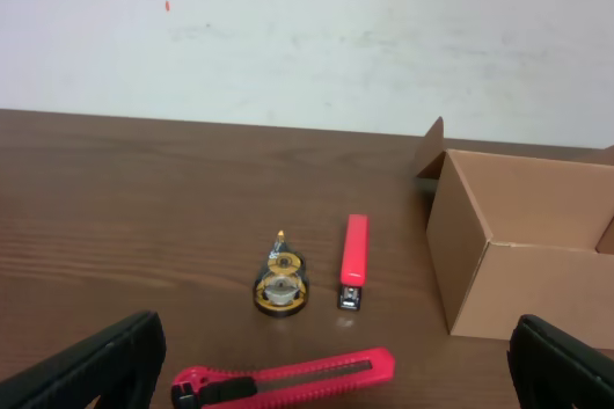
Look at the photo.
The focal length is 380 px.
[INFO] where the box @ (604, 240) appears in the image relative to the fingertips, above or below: Above.
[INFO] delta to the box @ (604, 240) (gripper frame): Right by 0.282m / down by 0.137m / forward by 0.264m.
